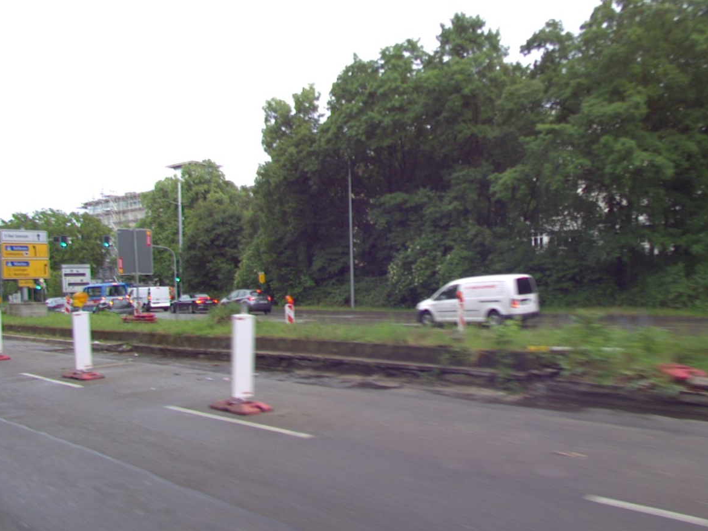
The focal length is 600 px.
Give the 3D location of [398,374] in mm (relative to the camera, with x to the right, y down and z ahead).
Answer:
(828, 1941, 10961)

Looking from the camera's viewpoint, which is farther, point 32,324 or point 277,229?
point 277,229

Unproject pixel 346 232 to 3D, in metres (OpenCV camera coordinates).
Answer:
(-0.57, -2.49, 46.86)

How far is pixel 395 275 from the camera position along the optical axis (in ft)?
119

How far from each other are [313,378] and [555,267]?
21.2m

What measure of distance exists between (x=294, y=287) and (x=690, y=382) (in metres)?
39.3

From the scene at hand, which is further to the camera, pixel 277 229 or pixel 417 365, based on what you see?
pixel 277 229

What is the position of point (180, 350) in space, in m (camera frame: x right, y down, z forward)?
(-4.68, 2.25, 16.62)

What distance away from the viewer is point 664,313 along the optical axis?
24568 millimetres

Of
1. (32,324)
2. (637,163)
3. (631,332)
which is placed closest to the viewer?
(631,332)

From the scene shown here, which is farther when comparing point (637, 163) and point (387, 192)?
point (387, 192)

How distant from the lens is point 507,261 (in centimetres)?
3297

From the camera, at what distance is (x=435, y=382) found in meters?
10.2

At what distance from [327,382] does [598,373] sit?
4.99 metres

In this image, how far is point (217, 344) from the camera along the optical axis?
50.9ft

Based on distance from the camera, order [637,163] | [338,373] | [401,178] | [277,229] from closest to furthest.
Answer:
[338,373]
[637,163]
[401,178]
[277,229]

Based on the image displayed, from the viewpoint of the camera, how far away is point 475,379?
9.69 m

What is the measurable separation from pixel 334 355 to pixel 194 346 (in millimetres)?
5390

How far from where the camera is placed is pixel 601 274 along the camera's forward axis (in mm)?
30767

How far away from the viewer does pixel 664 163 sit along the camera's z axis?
23.0 meters

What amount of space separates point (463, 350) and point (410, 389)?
3.73ft

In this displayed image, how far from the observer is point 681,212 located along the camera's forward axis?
89.2 ft

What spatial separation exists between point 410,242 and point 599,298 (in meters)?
13.2
